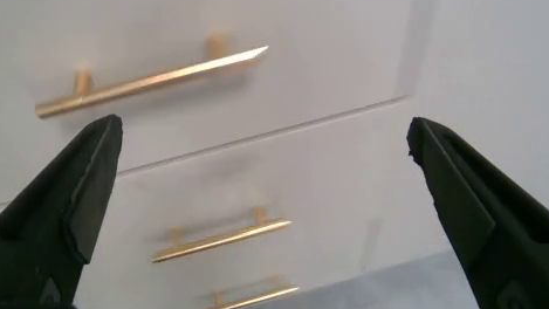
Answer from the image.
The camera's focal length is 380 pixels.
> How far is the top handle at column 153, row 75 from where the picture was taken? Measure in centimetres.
The top handle at column 153, row 75 has a depth from the camera of 25.2 cm.
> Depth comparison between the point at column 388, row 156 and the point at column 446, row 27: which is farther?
Of the two, the point at column 388, row 156 and the point at column 446, row 27, the farther is the point at column 388, row 156.
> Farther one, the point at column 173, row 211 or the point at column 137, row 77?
Comparing the point at column 173, row 211 with the point at column 137, row 77, the object at greater depth is the point at column 173, row 211.
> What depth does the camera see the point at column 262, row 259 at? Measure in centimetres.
The z-distance from the camera to the point at column 262, row 259 is 54.6 cm.
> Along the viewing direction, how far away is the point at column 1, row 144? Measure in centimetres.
Along the camera's viewing axis, the point at column 1, row 144 is 27.3 cm out.
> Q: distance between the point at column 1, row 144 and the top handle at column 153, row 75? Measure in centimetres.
The estimated distance from the top handle at column 153, row 75 to the point at column 1, row 144 is 13.7 cm.
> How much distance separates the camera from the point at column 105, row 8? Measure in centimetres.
Seen from the camera, the point at column 105, row 8 lies at a depth of 22.4 cm.
